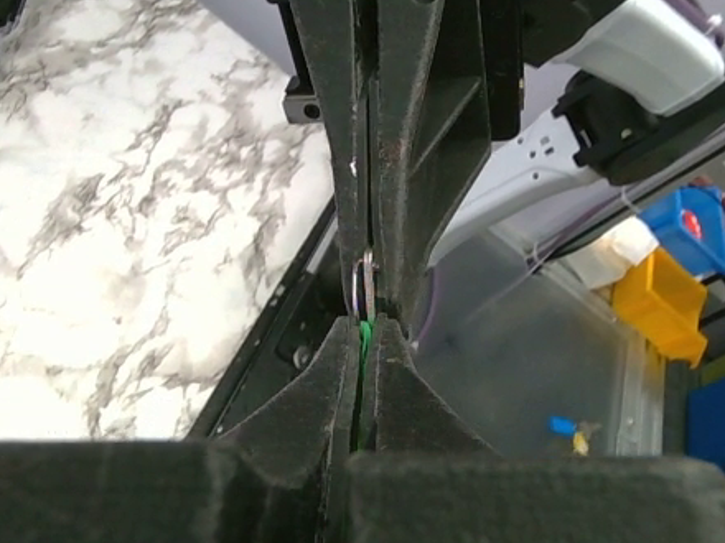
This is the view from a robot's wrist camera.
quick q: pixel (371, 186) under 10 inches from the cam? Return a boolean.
True
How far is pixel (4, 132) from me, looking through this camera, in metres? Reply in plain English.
Pixel (4, 132) is at a depth of 0.615 metres.
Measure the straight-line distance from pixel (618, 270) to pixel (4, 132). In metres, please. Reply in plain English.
The direct distance between pixel (618, 270) and pixel (4, 132) works out to 0.827 metres.
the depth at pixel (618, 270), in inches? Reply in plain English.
From the viewpoint of this photo, pixel (618, 270) is 38.5 inches away.
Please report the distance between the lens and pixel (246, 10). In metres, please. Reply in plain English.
Pixel (246, 10) has a depth from the camera of 0.841 metres.
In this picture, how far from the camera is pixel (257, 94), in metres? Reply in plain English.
The distance from the camera to pixel (257, 94) is 0.810 metres.
